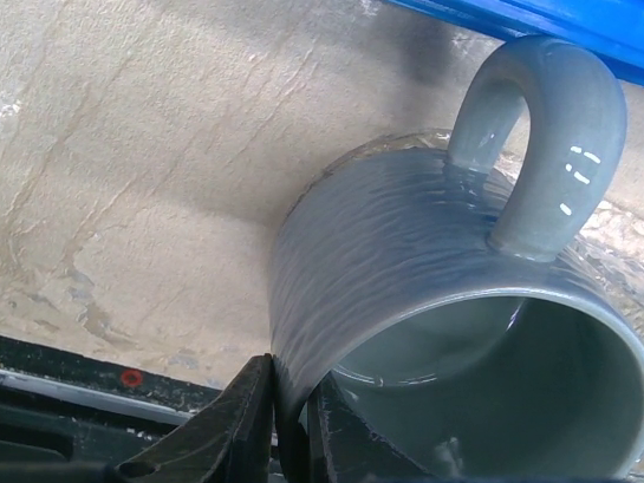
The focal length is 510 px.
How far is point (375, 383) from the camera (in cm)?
17.7
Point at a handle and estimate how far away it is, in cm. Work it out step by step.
Pixel: (541, 71)
Endpoints: (495, 248), (574, 46)
Size in the image = sqrt((574 - 495)^2 + (248 - 46)^2) = 217 px
Real size: about 4.3 cm
Depth = focal length * real size / size in the image = 510 * 4.3 / 217 = 10.1 cm
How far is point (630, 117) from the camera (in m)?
0.185
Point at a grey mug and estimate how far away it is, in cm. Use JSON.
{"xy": [437, 301], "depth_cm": 10.1}
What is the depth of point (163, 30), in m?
0.150
